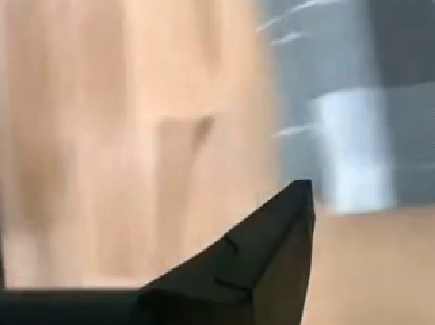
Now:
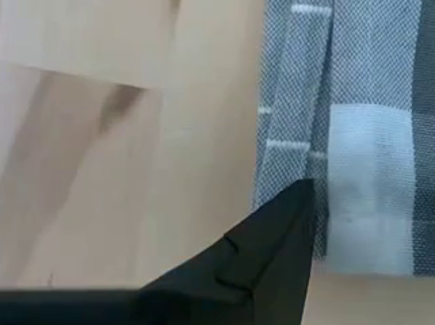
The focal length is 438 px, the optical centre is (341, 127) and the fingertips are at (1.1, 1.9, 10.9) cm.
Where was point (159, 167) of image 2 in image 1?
[231, 169]
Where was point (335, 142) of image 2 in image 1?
[324, 126]
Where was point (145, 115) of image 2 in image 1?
[216, 134]
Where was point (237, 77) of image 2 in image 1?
[261, 95]
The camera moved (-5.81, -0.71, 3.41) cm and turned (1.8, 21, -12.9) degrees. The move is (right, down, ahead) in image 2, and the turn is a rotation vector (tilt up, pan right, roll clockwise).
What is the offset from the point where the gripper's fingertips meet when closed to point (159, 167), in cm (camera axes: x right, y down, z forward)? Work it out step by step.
Same point in image 1: (231, 169)
Lens distortion: small
With the camera's turn undone = (231, 169) rotated by (-1.8, -21, 12.9) degrees = (24, 141)
Disparity in x = 24 - 159 = -135 px
Pixels from centre = 24 - 341 = -317 px
Depth = (focal length * move right - pixels from centre * move ahead) / disparity = (438 * (-5.81) - (-317) * 3.41) / (-135) = (-2544.78 - (-1080.97)) / (-135) = -1463.81 / (-135) = 10.8 cm
Right of the camera = (x - centre x) * depth / focal length = (159 - 341) * 10.8 / 438 = -4.5 cm
Down from the camera = (y - centre y) * depth / focal length = (167 - 127) * 10.8 / 438 = 1.0 cm
Offset = (right, down, depth) - fingertips = (-4.5, 1.0, 10.8) - (1.1, 1.9, 10.9) = (-5.6, -0.9, -0.1) cm
Would closing now pinch that exact spot? no
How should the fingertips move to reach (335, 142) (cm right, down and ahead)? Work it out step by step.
Same point in image 1: (324, 126)
Lens distortion: small
With the camera's turn undone = (324, 126) rotated by (-1.8, -21, 12.9) degrees = (154, 117)
Disparity in x = 154 - 335 = -181 px
Pixels from centre = 154 - 341 = -187 px
Depth = (focal length * move right - pixels from centre * move ahead) / disparity = (438 * (-5.81) - (-187) * 3.41) / (-181) = (-2544.78 - (-637.67)) / (-181) = -1907.11 / (-181) = 10.5 cm
Right of the camera = (x - centre x) * depth / focal length = (335 - 341) * 10.5 / 438 = -0.1 cm
Down from the camera = (y - centre y) * depth / focal length = (142 - 127) * 10.5 / 438 = 0.4 cm
Offset = (right, down, depth) - fingertips = (-0.1, 0.4, 10.5) - (1.1, 1.9, 10.9) = (-1.2, -1.5, -0.4) cm
Would closing now pinch that exact spot? maybe
